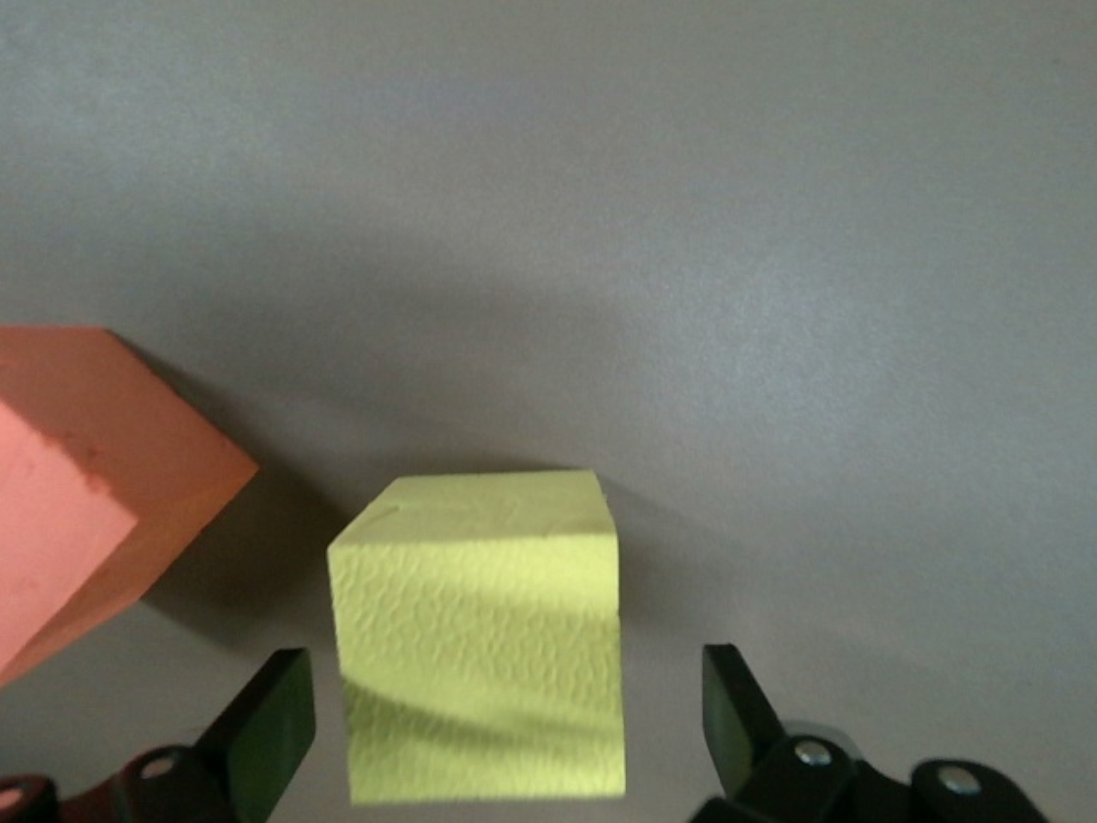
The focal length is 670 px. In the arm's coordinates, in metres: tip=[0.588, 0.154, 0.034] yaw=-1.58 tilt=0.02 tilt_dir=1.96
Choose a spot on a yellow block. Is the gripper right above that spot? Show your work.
Yellow block: pixel (479, 654)
Spot straight below the gripper: (509, 655)
Error right in the image: about -0.003 m
Error up in the image: about 0.016 m
Image right, in the arm's axes = (cos(yaw), sin(yaw)) = (cos(-1.58), sin(-1.58)) = (-0.009, -1.000)
Image up, in the arm's axes = (-sin(yaw), cos(yaw)) = (1.000, -0.009)
Move = error right * image right + error up * image up = -0.003 * (-0.009, -1.000) + 0.016 * (1.000, -0.009) = (0.016, 0.003) m
Target = tip + move = (0.588, 0.154) + (0.016, 0.003) = (0.604, 0.157) m
Distance to move = sqrt(0.016^2 + 0.003^2) = 0.016 m
Lined up (within 0.02 m)? 0.016 < 0.02, so yes
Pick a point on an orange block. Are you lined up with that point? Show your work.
Orange block: pixel (71, 515)
Spot straight below the gripper: (509, 655)
Error right in the image: about -0.091 m
Error up in the image: about 0.042 m
Image right, in the arm's axes = (cos(yaw), sin(yaw)) = (cos(-1.58), sin(-1.58)) = (-0.009, -1.000)
Image up, in the arm's axes = (-sin(yaw), cos(yaw)) = (1.000, -0.009)
Move = error right * image right + error up * image up = -0.091 * (-0.009, -1.000) + 0.042 * (1.000, -0.009) = (0.043, 0.091) m
Target = tip + move = (0.588, 0.154) + (0.043, 0.091) = (0.631, 0.245) m
Distance to move = sqrt(0.043^2 + 0.091^2) = 0.101 m
Lined up (within 0.02 m)? 0.101 >= 0.02, so no
